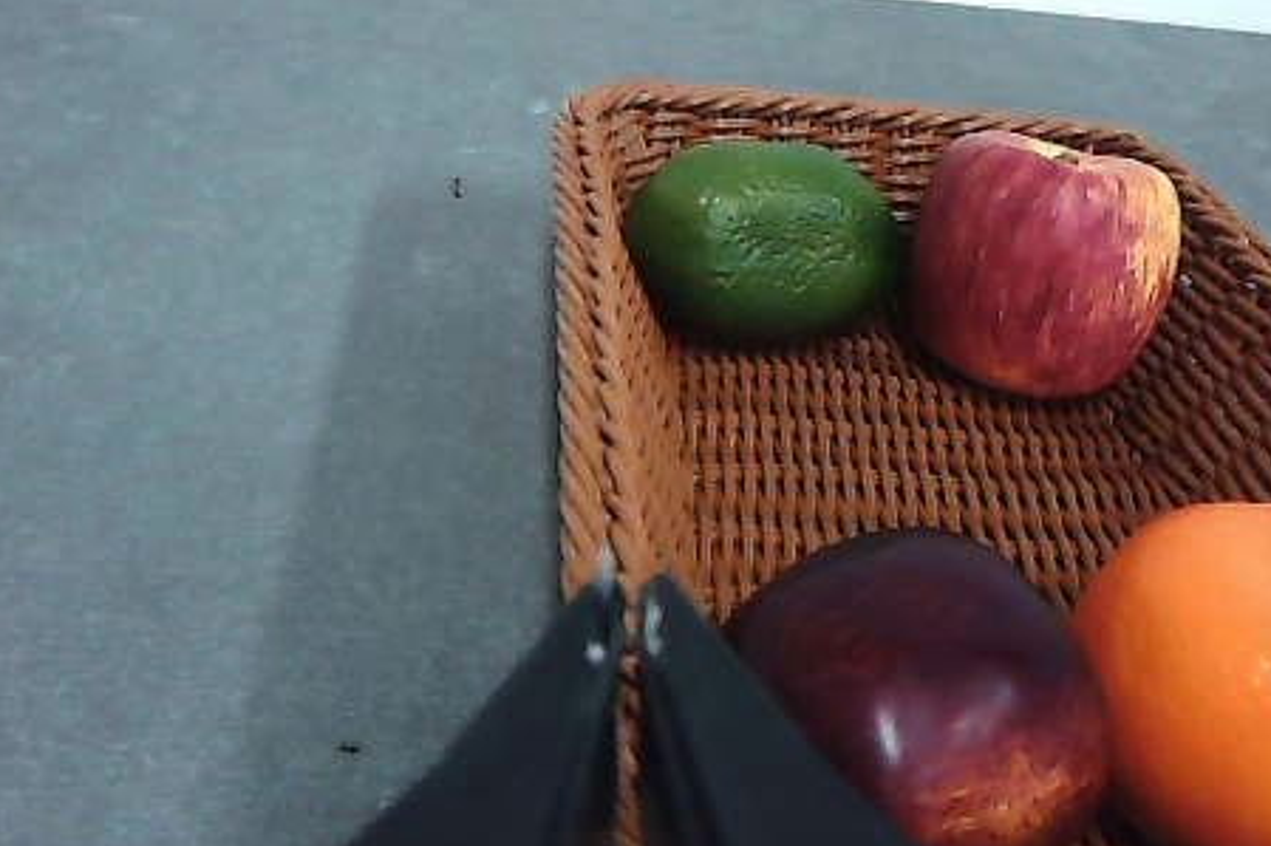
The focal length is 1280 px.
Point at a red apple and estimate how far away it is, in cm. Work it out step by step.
Location: (1045, 247)
Edge pixels: (915, 241), (1167, 295)
Apparent size = √((1167 − 915)² + (295 − 241)²) = 258 px
Actual size ≈ 6.7 cm
Depth = focal length × actual size ÷ apparent size = 1280 × 6.7 ÷ 258 = 33.2 cm
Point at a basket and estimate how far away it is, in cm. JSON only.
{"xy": [711, 465], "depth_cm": 32.6}
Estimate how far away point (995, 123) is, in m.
0.417
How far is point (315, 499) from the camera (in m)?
0.316
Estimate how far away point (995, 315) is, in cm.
34.2
